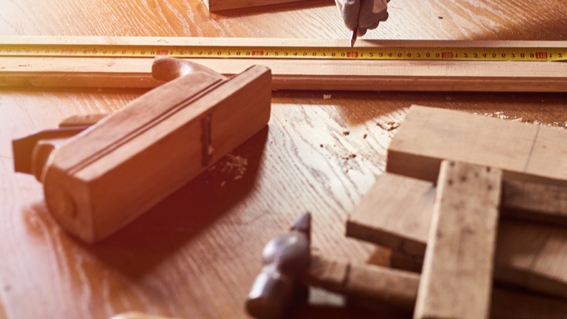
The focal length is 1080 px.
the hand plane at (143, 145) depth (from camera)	0.925 m
